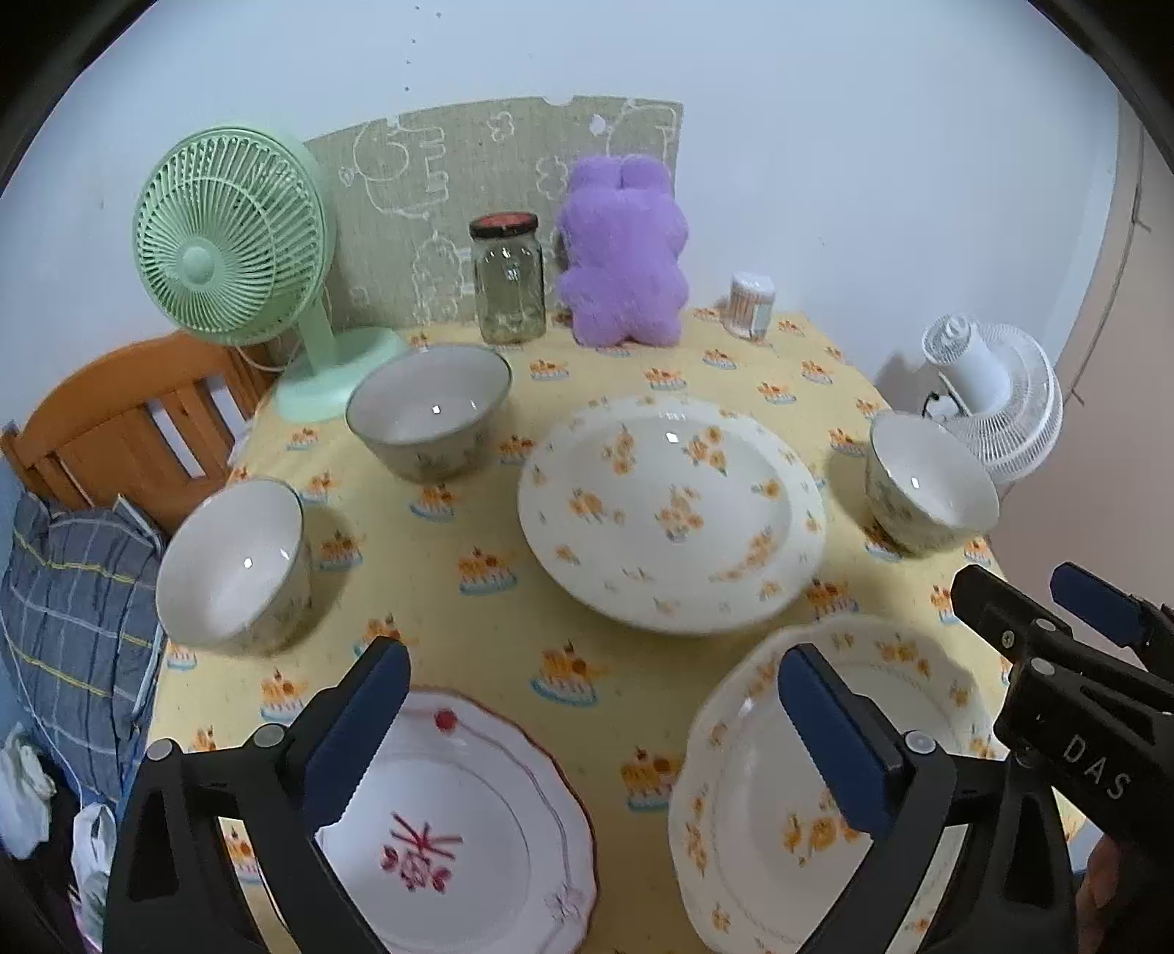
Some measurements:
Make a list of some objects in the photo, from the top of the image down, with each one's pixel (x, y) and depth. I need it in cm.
1. purple plush toy: [623, 229]; 38.8 cm
2. glass jar: [507, 256]; 39.0 cm
3. small white container: [748, 312]; 47.4 cm
4. white ceramic bowl: [427, 413]; 34.7 cm
5. white ceramic bowl: [925, 489]; 30.3 cm
6. white floral plate: [685, 515]; 31.4 cm
7. white ceramic bowl: [233, 578]; 24.7 cm
8. white floral plate: [460, 834]; 17.7 cm
9. white floral plate: [761, 850]; 16.9 cm

